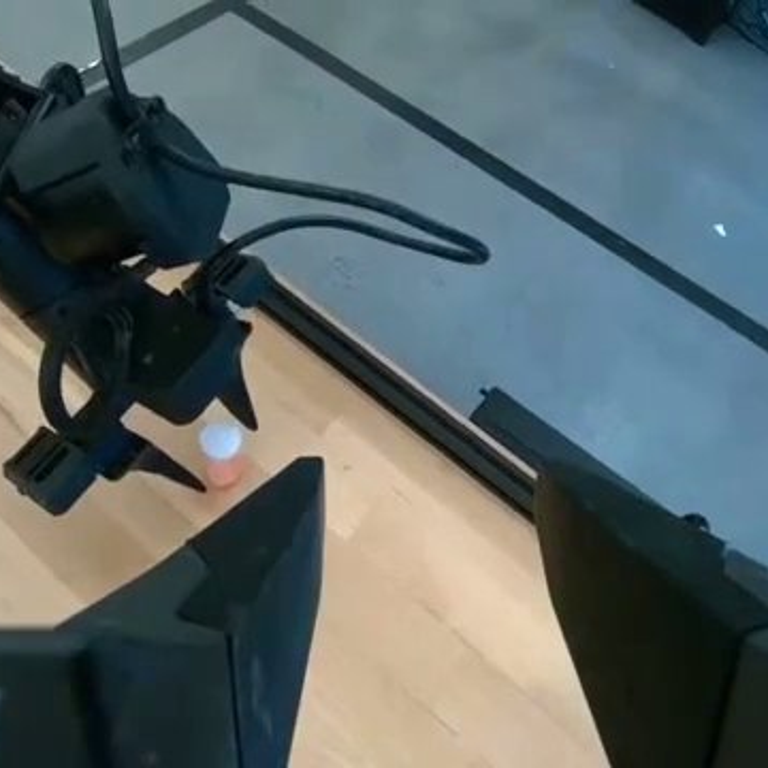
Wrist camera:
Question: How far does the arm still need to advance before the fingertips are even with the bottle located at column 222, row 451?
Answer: about 30.2 centimetres

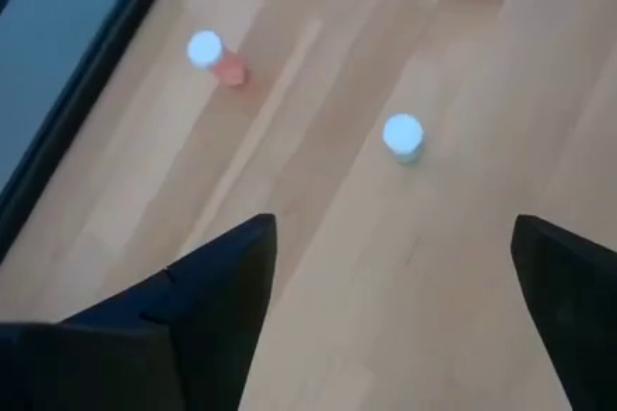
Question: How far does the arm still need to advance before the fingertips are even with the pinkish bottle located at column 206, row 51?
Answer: about 24.8 centimetres

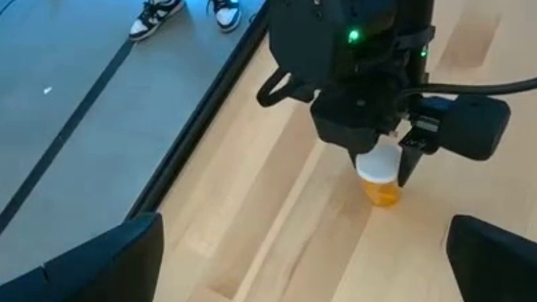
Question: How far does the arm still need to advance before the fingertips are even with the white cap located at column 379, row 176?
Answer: about 29.2 centimetres

